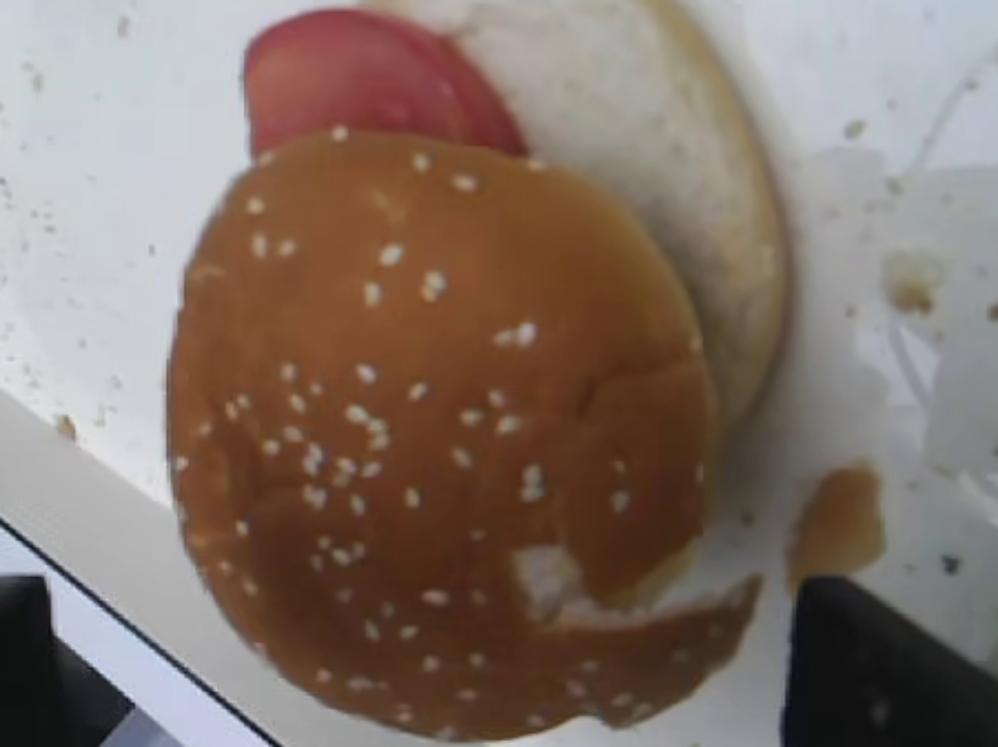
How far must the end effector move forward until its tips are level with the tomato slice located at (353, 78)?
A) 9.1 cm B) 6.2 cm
B
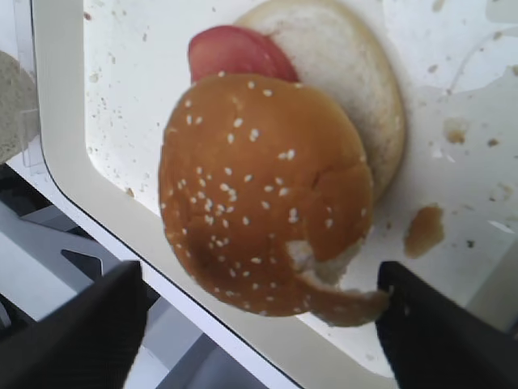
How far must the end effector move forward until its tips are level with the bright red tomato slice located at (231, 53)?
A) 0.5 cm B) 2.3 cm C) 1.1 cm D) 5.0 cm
D
